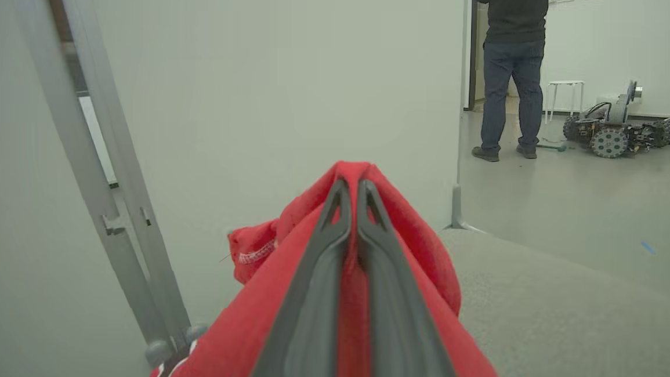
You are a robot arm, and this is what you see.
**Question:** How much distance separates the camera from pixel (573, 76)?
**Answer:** 2951 mm

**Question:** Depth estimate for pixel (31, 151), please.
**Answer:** 377 mm

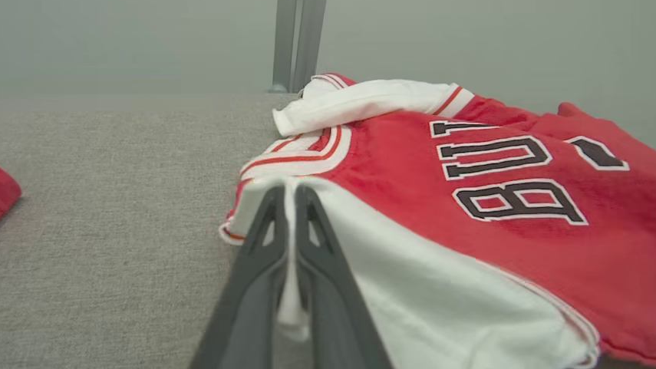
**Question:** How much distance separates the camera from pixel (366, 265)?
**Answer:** 119 mm

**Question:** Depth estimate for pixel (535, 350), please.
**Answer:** 136 mm

